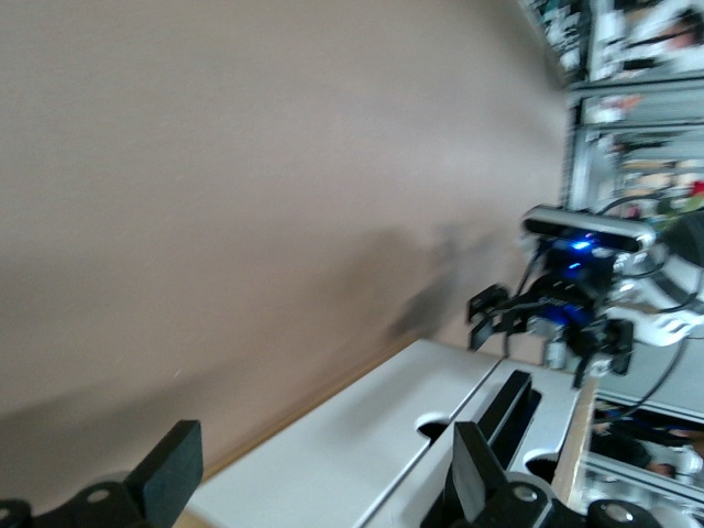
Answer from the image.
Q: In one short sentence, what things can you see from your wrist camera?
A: I can see a plain beige wall, white panels with round cutouts, another robot arm with blue lights, and black gripper fingers.
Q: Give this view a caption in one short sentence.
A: A tilted view of a robot arm with blue lights beside white panels and a bare wall.
Q: How big is the gap between the gripper tips and the point located at <362, 441>?
A: About 0.170 meters from the point located at <362, 441>.
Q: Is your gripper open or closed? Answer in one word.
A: Open
